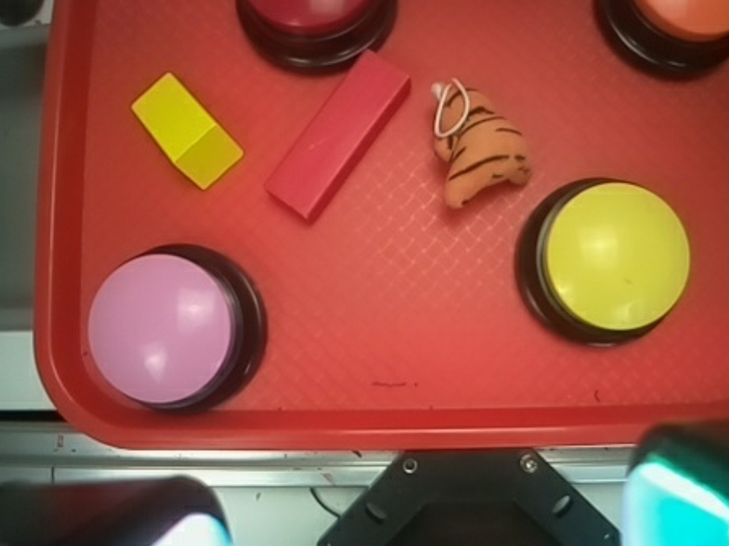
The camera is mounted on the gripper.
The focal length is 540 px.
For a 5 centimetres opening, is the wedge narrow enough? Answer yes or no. yes
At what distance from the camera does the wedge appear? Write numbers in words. twenty-six centimetres
